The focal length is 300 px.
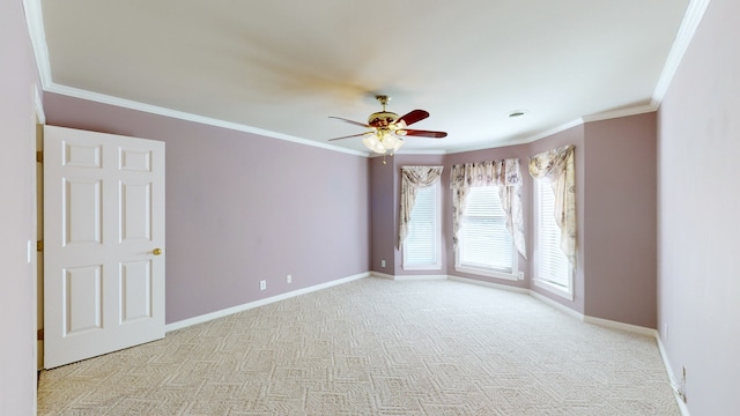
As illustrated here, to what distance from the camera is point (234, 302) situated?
401 cm

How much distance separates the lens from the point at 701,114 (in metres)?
1.77

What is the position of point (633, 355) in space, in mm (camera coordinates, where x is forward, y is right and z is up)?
(2863, 2544, -1426)

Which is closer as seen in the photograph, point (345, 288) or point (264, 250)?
point (264, 250)

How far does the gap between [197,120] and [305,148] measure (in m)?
1.67

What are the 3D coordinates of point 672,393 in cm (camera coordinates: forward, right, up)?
(227, 232, -142)

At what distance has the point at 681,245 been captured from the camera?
2199 mm

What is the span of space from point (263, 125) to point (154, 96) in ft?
4.18

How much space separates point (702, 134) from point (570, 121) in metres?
2.33

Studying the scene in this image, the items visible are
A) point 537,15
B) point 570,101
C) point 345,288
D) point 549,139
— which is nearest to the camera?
point 537,15

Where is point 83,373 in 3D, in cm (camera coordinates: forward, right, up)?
(252, -244, -141)

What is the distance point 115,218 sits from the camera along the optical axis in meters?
2.90

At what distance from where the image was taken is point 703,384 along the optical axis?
1.72 meters

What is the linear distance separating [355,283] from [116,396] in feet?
12.1

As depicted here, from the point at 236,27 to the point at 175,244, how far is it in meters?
2.67

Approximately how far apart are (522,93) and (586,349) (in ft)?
8.74

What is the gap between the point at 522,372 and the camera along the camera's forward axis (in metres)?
2.58

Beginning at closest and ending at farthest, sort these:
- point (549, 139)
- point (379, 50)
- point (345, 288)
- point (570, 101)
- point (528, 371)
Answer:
point (379, 50)
point (528, 371)
point (570, 101)
point (549, 139)
point (345, 288)

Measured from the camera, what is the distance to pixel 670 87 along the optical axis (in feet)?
8.44

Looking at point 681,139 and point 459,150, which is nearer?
point 681,139

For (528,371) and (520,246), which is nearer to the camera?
(528,371)

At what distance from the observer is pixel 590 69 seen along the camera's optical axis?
246 centimetres

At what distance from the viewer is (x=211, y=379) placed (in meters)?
2.47
